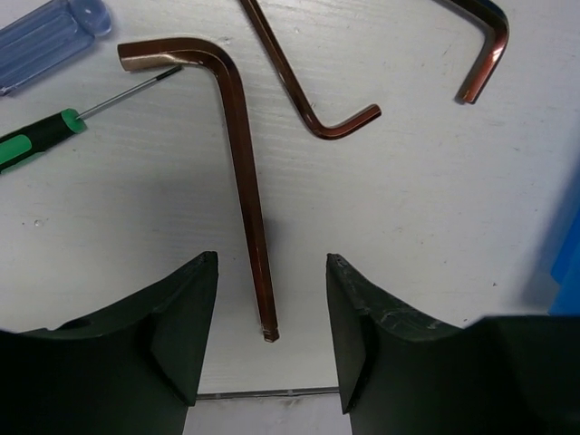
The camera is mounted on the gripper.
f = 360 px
the thin screwdriver ahead of fingertips along the gripper's axis (inches) = 1.3
the thin metal rod @ (118, 99) ahead of fingertips along the gripper's axis (inches) = 2.2
the long hex key @ (494, 15) ahead of fingertips along the gripper's axis (inches) = 3.6
the long hex key @ (494, 15) side-to-side offset from the gripper axis (inches; positive means right) = 3.9
the thin metal rod @ (118, 99) lateral offset from jaws (inches; count right as positive) = -2.6
the thin screwdriver L/R of the jaws = left
